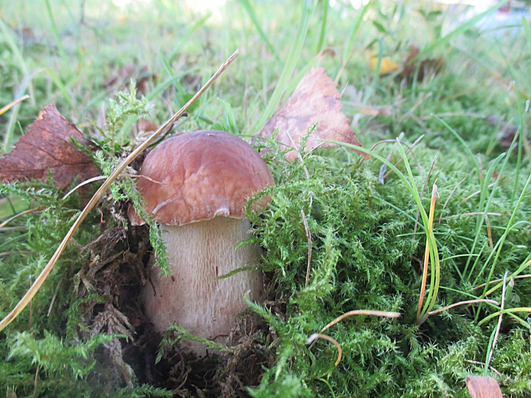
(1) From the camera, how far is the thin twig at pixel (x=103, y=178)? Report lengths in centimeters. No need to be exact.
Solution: 18 cm
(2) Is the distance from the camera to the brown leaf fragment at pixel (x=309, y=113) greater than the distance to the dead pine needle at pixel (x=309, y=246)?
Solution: yes
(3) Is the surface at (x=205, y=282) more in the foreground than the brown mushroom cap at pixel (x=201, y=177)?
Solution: no
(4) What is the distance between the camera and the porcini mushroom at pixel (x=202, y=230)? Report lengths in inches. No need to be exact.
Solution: 7 in
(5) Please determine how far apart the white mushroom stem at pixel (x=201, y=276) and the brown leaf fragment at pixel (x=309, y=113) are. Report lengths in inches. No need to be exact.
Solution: 4 in
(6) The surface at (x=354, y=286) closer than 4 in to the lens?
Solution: no
